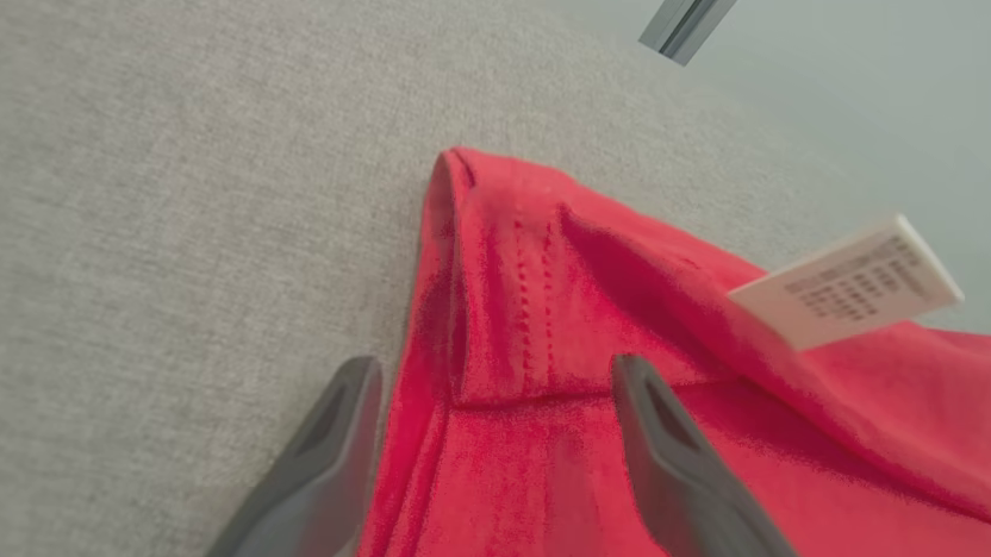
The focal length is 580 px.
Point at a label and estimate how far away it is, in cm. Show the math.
Position in the image: (847, 281)
Edge pixels: (773, 330), (935, 255)
Apparent size = sqrt((935 - 773)^2 + (330 - 255)^2) = 179 px
Actual size: about 3.4 cm
Depth = focal length * actual size / apparent size = 580 * 3.4 / 179 = 11.0 cm
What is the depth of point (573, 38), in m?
0.269
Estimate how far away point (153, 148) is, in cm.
12.1
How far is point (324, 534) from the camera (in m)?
0.077
